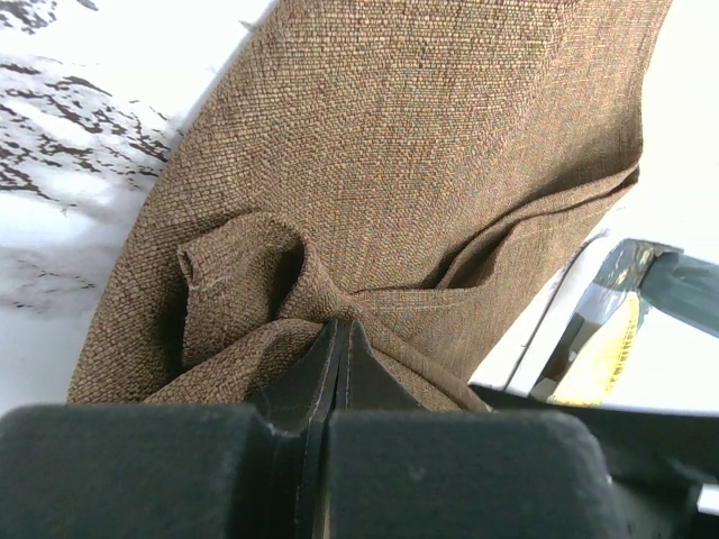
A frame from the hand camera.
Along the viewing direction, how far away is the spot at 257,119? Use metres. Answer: 0.096 metres
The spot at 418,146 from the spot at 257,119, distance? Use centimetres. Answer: 5.7 centimetres
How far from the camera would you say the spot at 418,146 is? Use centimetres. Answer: 13.6 centimetres
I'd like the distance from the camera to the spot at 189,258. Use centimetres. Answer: 9.5 centimetres
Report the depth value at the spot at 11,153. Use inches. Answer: 2.9 inches
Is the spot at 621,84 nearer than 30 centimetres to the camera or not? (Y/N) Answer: Y
